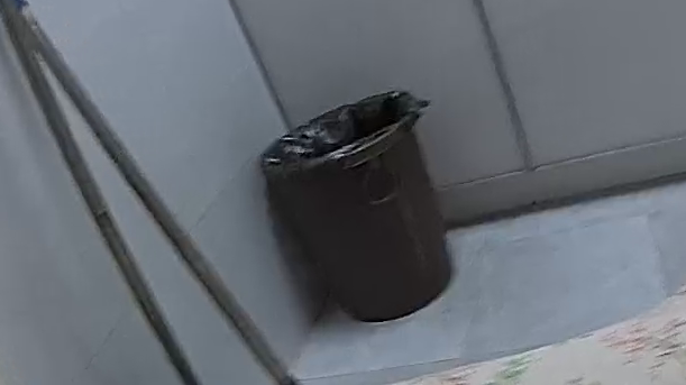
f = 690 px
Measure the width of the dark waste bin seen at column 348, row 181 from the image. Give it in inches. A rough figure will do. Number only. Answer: 9
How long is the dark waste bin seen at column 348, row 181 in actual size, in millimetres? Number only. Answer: 367
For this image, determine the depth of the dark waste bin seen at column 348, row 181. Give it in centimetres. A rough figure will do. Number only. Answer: 100
